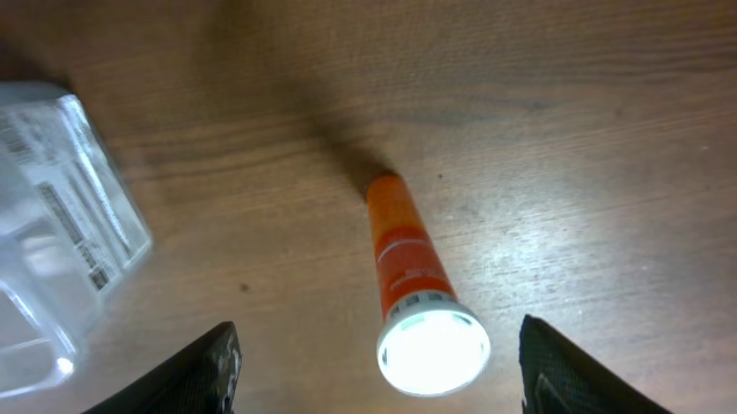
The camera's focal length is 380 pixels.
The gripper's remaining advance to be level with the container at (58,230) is 2.8 in.
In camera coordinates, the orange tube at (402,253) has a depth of 5.7 in.
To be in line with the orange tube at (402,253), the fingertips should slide 0.6 in to the right.
